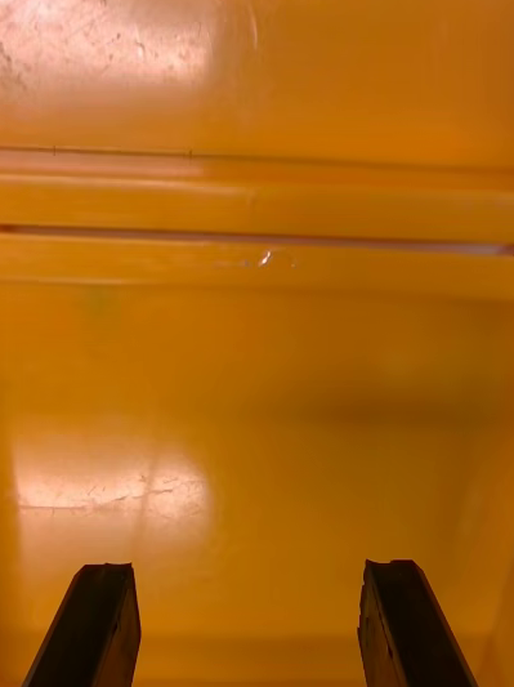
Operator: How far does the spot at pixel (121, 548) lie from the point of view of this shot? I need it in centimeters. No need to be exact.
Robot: Looks like 27 cm.
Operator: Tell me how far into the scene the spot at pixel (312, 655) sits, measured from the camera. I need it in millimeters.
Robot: That's 307 mm.
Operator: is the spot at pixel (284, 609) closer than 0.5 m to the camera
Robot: yes
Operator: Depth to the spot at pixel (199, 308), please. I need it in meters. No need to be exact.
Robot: Roughly 0.23 m.
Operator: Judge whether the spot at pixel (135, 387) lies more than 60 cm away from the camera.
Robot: no
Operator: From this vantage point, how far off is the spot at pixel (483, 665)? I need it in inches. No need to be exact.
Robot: It's 12 in away.
